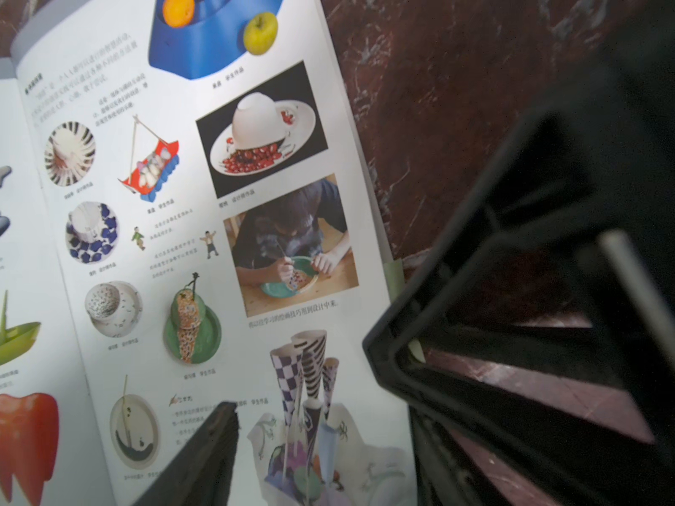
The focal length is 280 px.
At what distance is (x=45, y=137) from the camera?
0.497ft

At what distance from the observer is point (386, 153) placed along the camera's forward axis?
0.368ft

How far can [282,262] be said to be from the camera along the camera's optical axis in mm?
123

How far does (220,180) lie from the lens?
12.8 centimetres

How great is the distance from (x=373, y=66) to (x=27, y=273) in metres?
0.21

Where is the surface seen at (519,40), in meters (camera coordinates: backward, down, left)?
(-0.101, -0.068, -0.062)

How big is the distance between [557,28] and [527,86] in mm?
18

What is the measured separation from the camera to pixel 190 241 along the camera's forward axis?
0.436 ft

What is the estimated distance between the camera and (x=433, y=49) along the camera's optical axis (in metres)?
0.11

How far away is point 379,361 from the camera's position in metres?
0.09

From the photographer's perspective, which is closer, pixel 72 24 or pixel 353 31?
pixel 353 31

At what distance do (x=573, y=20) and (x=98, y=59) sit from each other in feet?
0.68

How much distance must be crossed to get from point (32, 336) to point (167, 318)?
0.282 ft

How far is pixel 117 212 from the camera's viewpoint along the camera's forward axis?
0.14 meters

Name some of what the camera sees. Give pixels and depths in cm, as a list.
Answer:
- book (179, 262): 13.5 cm

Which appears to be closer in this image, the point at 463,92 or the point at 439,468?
the point at 439,468

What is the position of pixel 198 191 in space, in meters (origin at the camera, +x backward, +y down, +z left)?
(-0.130, -0.027, 0.067)
